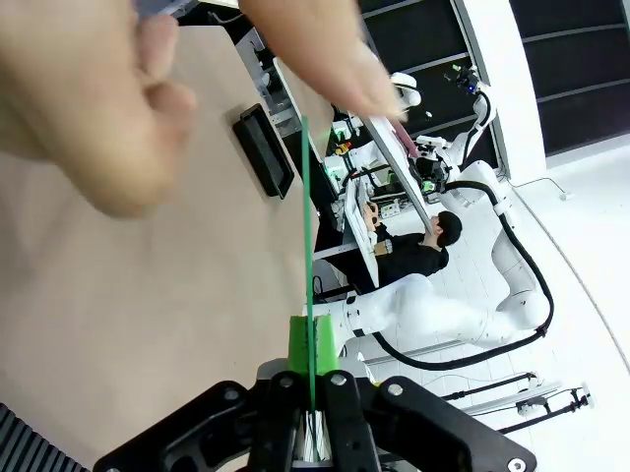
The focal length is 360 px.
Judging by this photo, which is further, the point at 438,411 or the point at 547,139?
the point at 547,139

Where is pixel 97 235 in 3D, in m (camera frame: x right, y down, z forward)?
(-0.206, -0.006, 0.297)

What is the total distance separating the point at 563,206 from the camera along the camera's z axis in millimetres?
3284

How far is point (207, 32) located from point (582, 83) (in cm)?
462.8

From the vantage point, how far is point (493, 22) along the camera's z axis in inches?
123.83

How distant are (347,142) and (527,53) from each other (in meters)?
2.864

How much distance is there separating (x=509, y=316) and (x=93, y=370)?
0.962 metres

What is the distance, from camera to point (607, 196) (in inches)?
116.69

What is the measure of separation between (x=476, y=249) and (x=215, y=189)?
12.009 feet

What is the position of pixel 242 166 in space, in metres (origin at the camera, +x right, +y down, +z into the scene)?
(-0.134, -0.139, 0.645)

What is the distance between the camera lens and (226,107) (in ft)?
2.129

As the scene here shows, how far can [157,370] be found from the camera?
318 mm

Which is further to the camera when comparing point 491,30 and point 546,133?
point 546,133

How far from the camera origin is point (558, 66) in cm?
319.6

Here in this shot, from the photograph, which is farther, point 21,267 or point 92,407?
point 92,407

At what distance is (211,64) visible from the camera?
0.629 m

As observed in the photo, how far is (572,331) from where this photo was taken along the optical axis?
2242mm

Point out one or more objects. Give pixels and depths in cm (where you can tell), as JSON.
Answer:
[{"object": "tan table", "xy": [168, 296], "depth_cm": 37.1}, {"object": "PCB", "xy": [306, 237]}, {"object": "tray", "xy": [264, 151]}]
